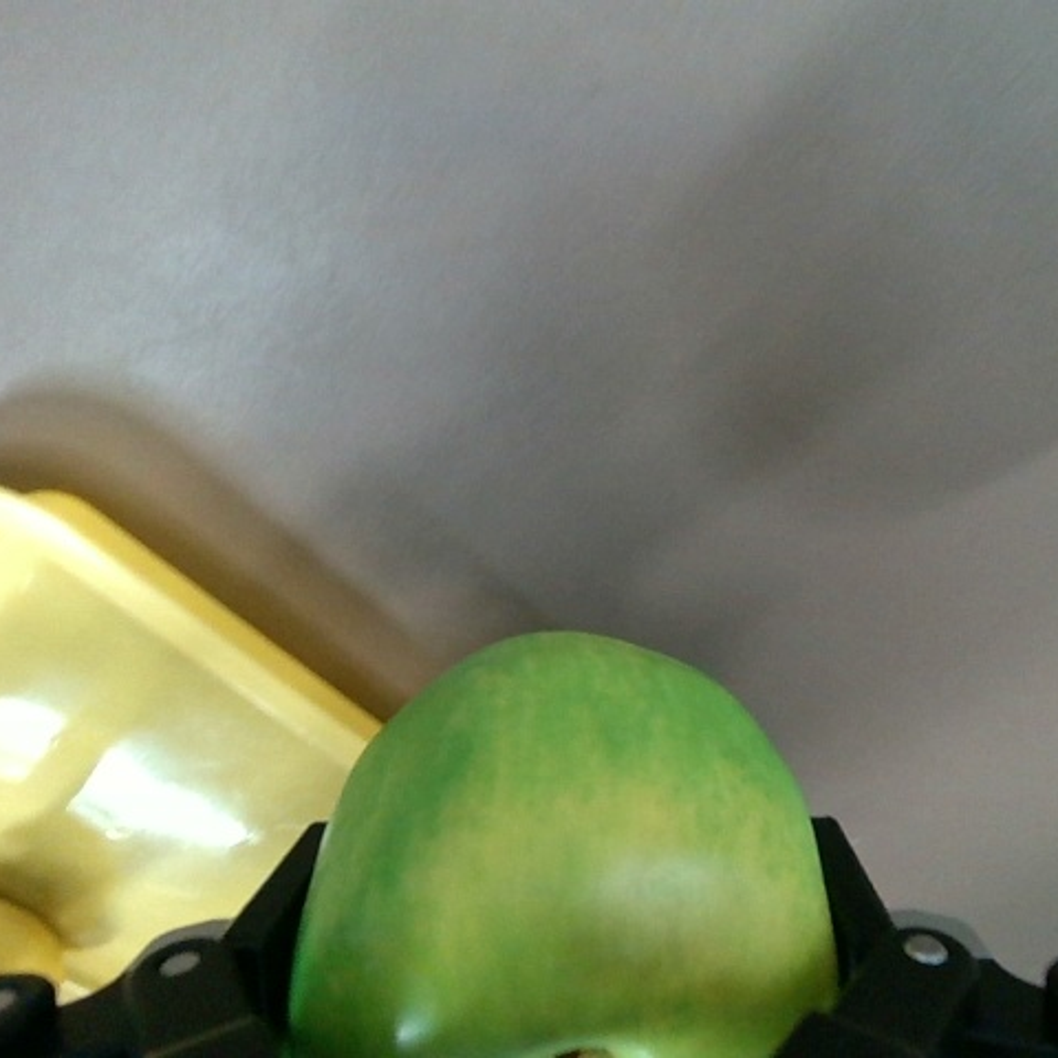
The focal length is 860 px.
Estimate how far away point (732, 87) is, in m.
0.17
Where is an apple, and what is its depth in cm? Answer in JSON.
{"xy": [569, 865], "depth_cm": 10.1}
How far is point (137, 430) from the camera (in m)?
0.23
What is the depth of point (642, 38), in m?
0.17
